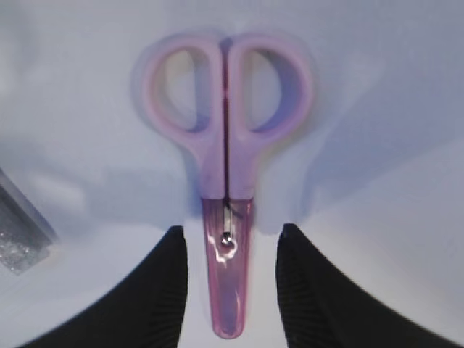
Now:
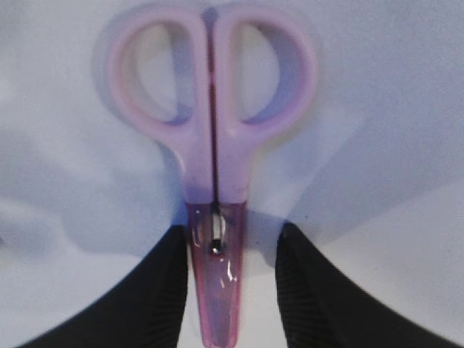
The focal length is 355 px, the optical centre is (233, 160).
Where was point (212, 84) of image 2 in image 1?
[225, 99]
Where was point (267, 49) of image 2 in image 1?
[271, 71]
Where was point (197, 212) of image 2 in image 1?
[210, 206]
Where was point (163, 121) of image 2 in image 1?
[185, 128]
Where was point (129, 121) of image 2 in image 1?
[157, 128]
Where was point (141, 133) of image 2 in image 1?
[167, 138]
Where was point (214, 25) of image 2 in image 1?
[229, 52]
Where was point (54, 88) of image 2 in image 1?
[98, 101]
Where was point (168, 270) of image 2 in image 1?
on the gripper
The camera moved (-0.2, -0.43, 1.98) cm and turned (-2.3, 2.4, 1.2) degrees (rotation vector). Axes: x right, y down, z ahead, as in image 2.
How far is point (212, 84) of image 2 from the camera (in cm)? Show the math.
Same point in image 1: (225, 99)
Lens distortion: small
With the camera's turn undone = (225, 99) rotated by (2.3, -2.4, -1.2) degrees = (209, 84)
Parallax in x = 209 - 212 = -3 px, too small to triangulate
Depth by eye ~ 9.3 cm
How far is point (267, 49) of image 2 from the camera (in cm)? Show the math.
Same point in image 1: (271, 71)
Lens distortion: small
With the camera's turn undone = (271, 71) rotated by (2.3, -2.4, -1.2) degrees = (254, 55)
Parallax in x = 254 - 267 = -13 px
Pixels from centre = 254 - 233 = 21 px
Depth = (focal length * move right - pixels from centre * move ahead) / parallax = (355 * (-0.2) - 21 * 1.98) / (-13) = (-71 - 41.58) / (-13) = -112.58 / (-13) = 8.7 cm
